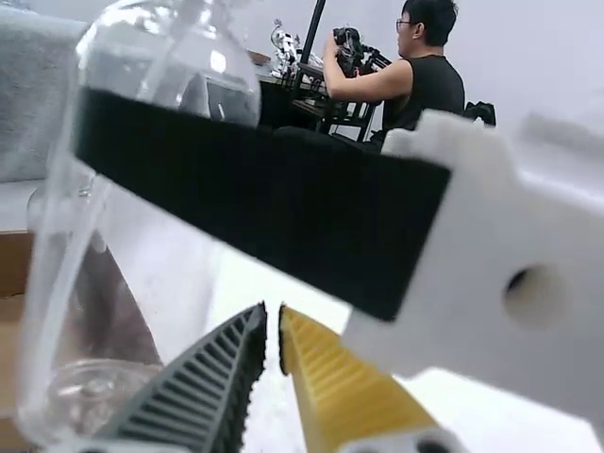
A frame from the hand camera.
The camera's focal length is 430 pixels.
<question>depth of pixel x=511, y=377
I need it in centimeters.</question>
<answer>approx. 6.9 cm</answer>
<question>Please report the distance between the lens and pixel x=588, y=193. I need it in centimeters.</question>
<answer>approx. 6.2 cm</answer>
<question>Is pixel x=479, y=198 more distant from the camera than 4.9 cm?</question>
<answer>yes</answer>
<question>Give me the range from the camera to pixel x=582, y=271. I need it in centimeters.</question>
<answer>approx. 6.2 cm</answer>
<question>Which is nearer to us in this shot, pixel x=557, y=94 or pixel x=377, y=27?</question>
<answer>pixel x=557, y=94</answer>
